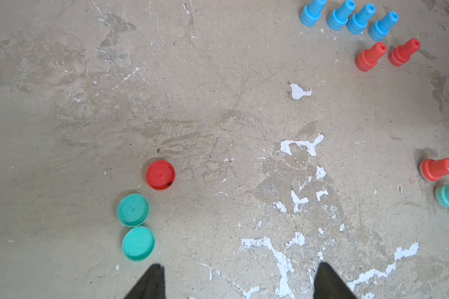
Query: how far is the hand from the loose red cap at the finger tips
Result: 17.0 cm
